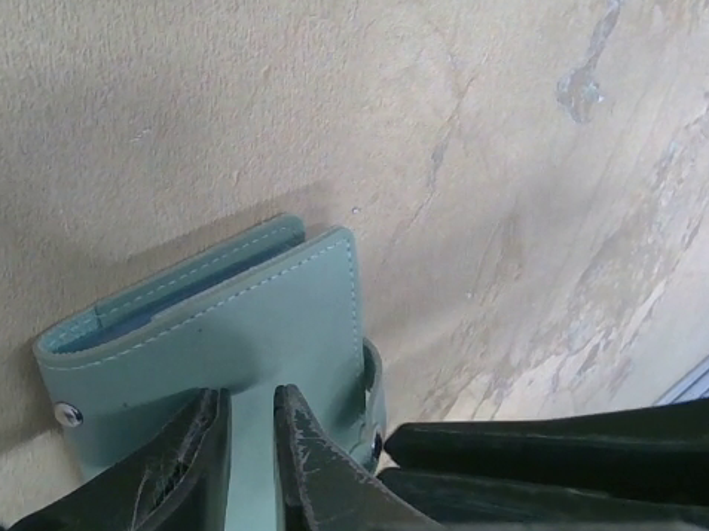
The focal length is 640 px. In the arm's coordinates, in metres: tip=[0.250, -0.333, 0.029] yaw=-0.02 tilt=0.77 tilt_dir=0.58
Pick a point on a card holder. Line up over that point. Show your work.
Card holder: at (240, 323)
Spot straight below the gripper: (235, 389)
Offset right in the image ≈ 0.002 m
Offset up in the image ≈ 0.017 m
Image right, in the arm's axes = (cos(yaw), sin(yaw)) = (cos(-0.02), sin(-0.02)) = (1.000, -0.020)
Image up, in the arm's axes = (-sin(yaw), cos(yaw)) = (0.020, 1.000)
Move = offset right × image right + offset up × image up = 0.002 × (1.000, -0.020) + 0.017 × (0.020, 1.000) = (0.002, 0.017) m
Target = tip + move = (0.250, -0.333) + (0.002, 0.017) = (0.252, -0.316) m
Distance to move = √(0.002² + 0.017²) = 0.017 m
Lined up before the move (within 0.02 m)? 0.017 < 0.02, so yes
